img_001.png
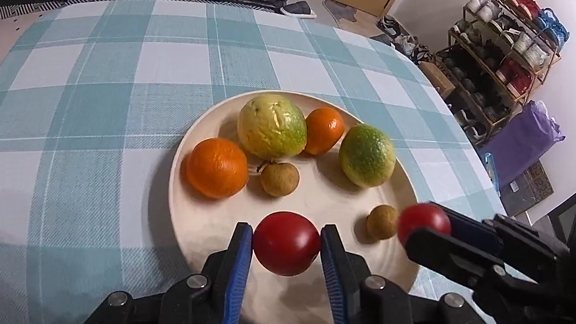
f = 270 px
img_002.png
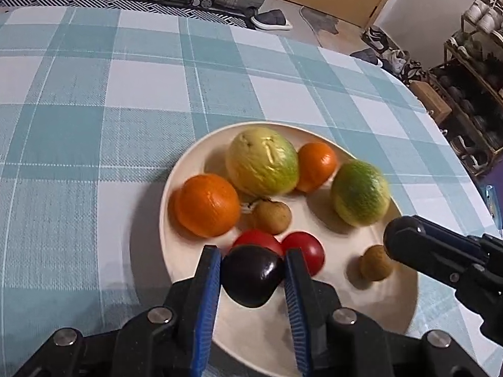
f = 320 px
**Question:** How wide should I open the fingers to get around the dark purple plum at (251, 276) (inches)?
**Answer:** roughly 1.0 inches

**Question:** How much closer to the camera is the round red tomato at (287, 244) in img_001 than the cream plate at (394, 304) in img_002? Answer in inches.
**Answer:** 4.2 inches

